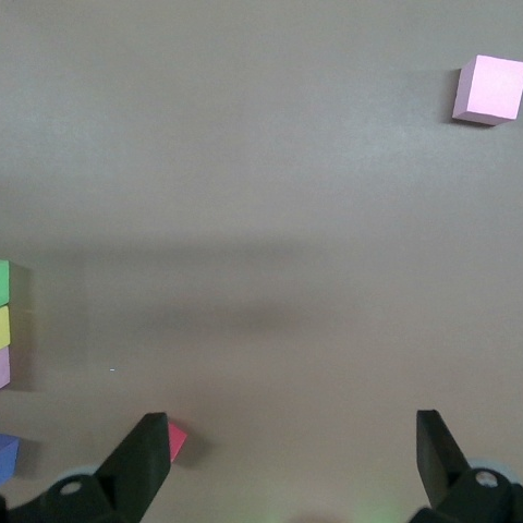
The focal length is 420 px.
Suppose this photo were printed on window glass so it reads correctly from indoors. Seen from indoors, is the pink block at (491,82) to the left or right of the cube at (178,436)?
right
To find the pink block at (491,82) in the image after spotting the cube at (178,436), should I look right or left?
right
